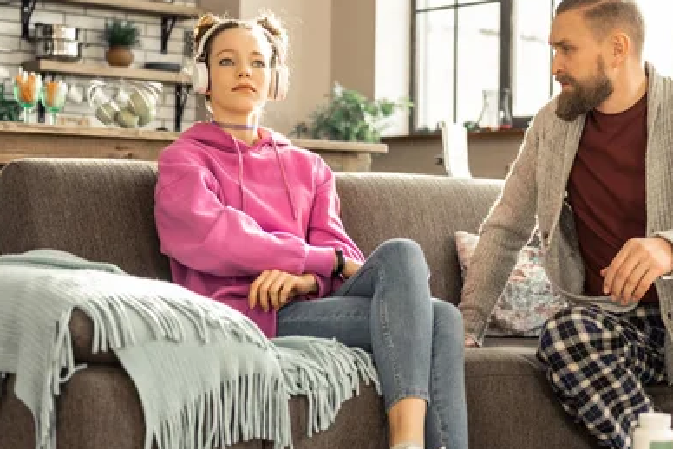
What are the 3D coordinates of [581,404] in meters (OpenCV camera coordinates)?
(0.46, 0.34, 2.51)

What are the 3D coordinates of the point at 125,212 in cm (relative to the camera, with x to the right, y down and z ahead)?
(-42, -2, 269)

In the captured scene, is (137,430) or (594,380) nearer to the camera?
(137,430)

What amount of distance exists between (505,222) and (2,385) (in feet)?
3.71

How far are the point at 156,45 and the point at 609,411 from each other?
562cm

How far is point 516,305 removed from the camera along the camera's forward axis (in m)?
3.16

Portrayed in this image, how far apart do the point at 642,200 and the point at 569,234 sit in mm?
175

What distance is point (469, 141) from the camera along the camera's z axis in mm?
6510

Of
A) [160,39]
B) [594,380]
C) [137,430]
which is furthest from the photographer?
[160,39]

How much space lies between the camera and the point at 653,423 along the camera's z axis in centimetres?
171

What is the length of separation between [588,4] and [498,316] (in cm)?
87

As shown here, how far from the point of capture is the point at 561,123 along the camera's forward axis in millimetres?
2743

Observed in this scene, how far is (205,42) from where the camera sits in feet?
9.09

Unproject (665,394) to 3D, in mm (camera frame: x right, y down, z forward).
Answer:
(665, 344, 2677)

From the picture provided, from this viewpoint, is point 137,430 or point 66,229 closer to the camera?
point 137,430

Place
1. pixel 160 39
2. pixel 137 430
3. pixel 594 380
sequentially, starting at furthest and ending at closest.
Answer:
1. pixel 160 39
2. pixel 594 380
3. pixel 137 430

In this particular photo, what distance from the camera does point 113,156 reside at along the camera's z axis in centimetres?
471

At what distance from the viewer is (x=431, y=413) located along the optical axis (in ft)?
7.51

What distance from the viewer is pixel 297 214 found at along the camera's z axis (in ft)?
8.86

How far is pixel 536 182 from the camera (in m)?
2.79

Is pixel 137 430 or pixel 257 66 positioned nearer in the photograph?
pixel 137 430

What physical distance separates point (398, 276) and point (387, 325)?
0.09 meters

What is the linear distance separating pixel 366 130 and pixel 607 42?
3966mm
